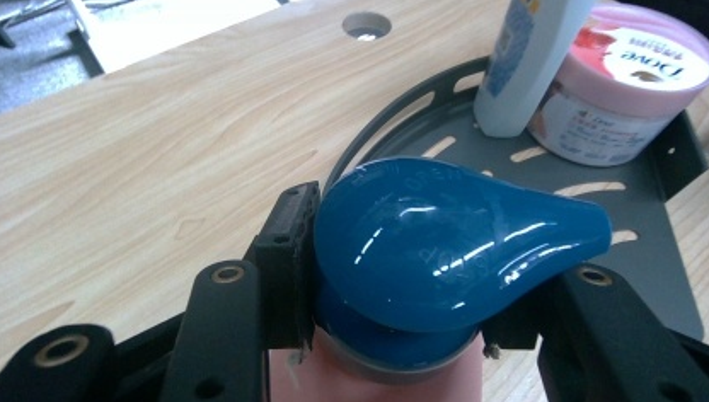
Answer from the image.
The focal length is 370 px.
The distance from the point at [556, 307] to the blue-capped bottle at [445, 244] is 2.5 cm.
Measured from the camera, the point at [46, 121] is 29.2 cm away.
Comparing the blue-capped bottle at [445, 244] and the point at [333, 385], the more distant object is the point at [333, 385].
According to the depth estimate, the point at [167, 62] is 33.7 cm from the camera.
